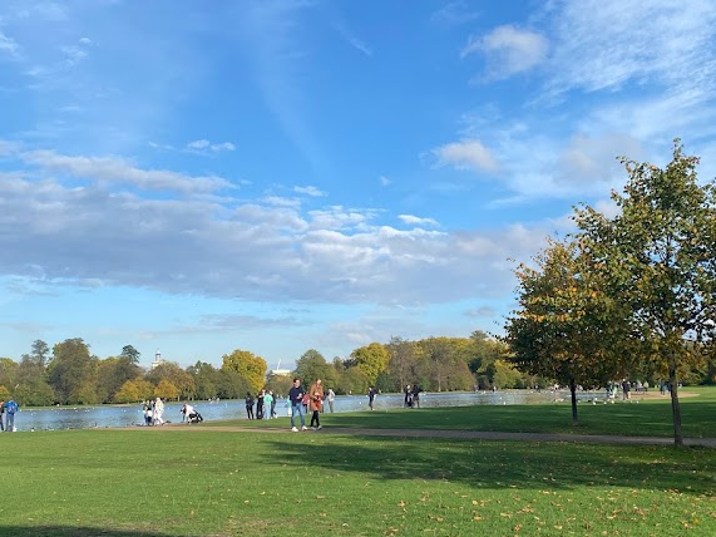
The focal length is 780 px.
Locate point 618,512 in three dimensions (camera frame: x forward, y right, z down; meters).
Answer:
(10.95, 3.73, 3.48)

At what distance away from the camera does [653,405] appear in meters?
48.3

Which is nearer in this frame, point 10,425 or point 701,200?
point 701,200

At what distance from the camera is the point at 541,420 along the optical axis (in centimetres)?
3445

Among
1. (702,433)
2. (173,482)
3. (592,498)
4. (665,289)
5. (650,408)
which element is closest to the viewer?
(592,498)

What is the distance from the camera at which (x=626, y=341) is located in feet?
66.9

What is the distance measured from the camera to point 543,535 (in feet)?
31.1

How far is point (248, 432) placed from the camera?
33.7m

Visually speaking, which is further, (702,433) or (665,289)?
(702,433)

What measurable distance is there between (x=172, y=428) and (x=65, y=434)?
5.76m

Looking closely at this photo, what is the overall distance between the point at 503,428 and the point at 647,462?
1309 centimetres

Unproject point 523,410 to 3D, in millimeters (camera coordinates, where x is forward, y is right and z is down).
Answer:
(44432, 9569, 8197)

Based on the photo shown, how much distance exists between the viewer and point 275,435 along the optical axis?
1187 inches

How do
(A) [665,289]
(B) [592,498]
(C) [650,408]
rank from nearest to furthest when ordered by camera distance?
(B) [592,498], (A) [665,289], (C) [650,408]

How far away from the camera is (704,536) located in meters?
9.07

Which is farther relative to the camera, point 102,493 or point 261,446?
point 261,446

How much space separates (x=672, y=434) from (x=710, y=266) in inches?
321

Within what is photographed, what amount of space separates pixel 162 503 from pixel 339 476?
14.2 ft

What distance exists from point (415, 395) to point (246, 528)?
1811 inches

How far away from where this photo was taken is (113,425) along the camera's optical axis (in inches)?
1950

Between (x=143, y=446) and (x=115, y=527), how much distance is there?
1690 centimetres

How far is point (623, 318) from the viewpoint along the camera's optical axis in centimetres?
1978

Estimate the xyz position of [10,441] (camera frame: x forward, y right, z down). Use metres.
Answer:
(31.89, -13.70, 6.84)
